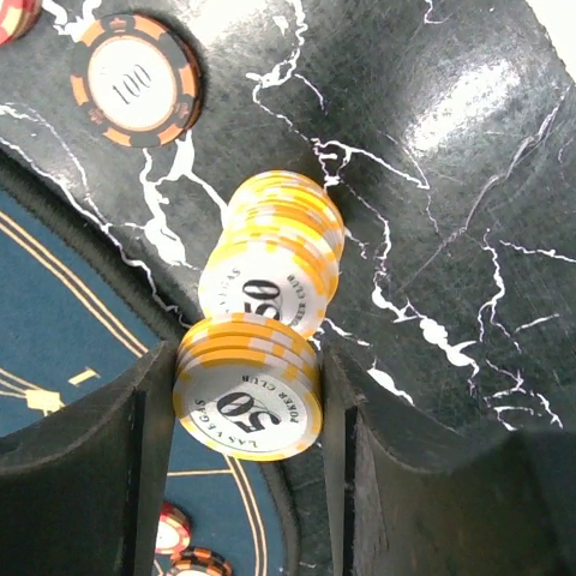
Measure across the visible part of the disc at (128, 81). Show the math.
Physical size ≈ 4.2 cm
Edges: (71, 81), (201, 81)
Apparent size = 201 − 71 = 130 px
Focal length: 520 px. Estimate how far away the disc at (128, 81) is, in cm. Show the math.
Depth = focal length × physical size / apparent size = 520 × 4.2 / 130 = 16.8 cm
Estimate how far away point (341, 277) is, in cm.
19.9
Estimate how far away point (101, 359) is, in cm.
23.0
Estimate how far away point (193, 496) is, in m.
0.282
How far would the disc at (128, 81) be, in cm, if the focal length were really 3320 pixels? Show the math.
Depth = focal length × physical size / apparent size = 3320 × 4.2 / 130 = 107.3 cm
